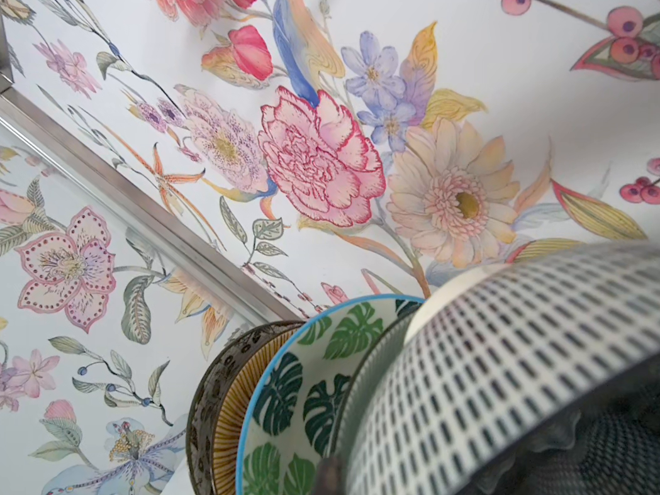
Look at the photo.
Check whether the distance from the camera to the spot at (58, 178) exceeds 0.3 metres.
yes
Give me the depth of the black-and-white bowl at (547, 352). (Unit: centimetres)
about 5.3 centimetres
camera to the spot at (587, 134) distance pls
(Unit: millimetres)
about 213 millimetres
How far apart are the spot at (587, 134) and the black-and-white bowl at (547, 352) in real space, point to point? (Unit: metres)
about 0.203 metres
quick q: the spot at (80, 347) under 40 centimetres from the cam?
no
